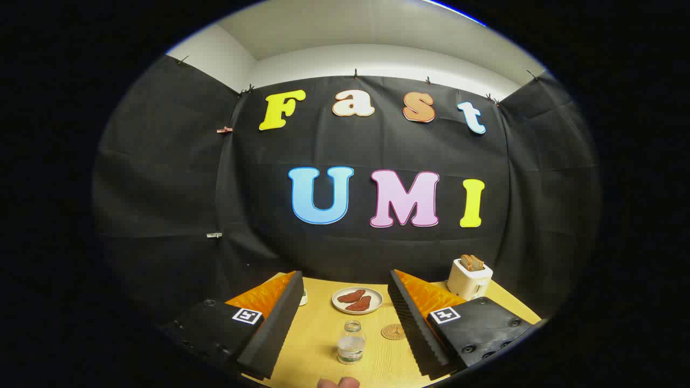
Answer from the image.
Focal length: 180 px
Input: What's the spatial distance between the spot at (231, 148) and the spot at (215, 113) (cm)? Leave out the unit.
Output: 31.7
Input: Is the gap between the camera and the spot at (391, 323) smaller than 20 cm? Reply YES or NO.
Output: NO
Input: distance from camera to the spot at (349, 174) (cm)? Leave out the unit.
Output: 82.1
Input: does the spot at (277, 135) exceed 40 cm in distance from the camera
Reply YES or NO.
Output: YES
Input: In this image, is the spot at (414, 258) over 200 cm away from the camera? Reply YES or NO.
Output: NO
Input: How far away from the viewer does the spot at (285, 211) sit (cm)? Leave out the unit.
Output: 83.5
